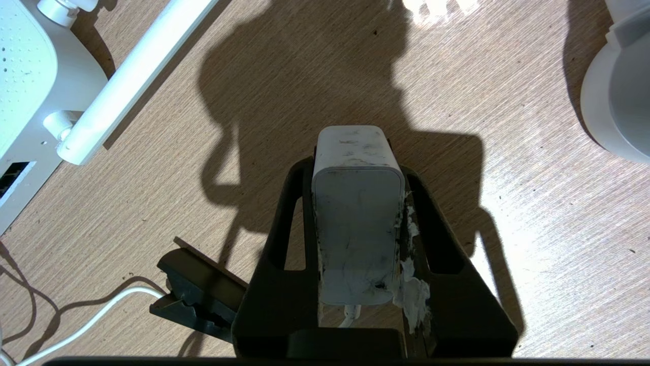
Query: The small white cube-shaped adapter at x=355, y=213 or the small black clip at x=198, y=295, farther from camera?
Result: the small black clip
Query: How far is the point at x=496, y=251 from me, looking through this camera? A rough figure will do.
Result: 15 cm
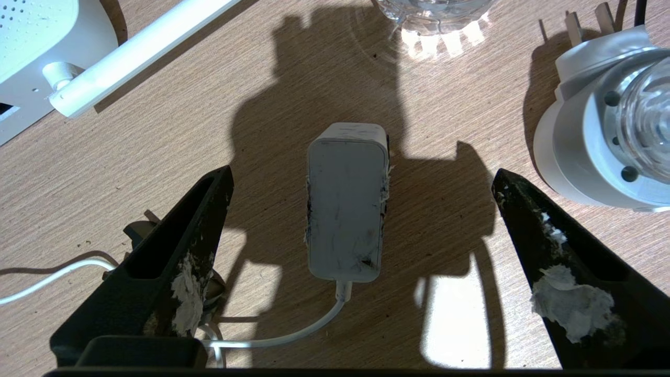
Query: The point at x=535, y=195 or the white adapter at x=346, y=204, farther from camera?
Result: the white adapter at x=346, y=204
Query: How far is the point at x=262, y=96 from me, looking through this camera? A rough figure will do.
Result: 18 cm
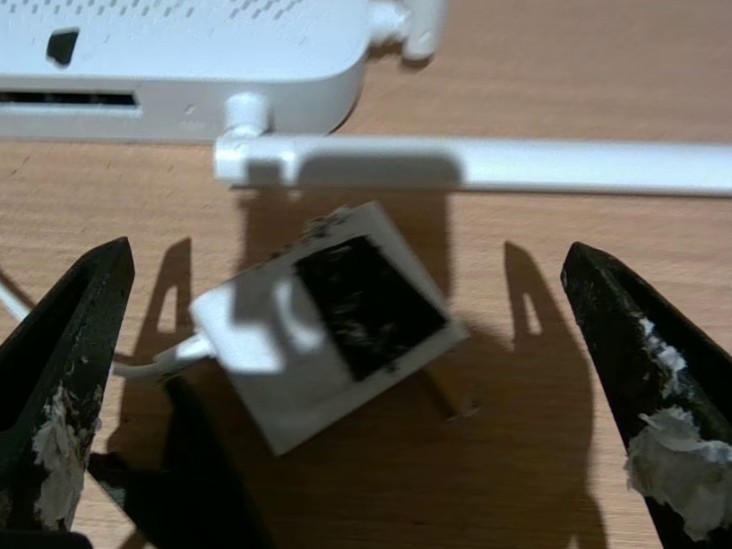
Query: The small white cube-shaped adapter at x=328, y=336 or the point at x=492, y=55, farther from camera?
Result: the point at x=492, y=55
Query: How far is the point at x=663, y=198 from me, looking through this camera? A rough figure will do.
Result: 19 cm
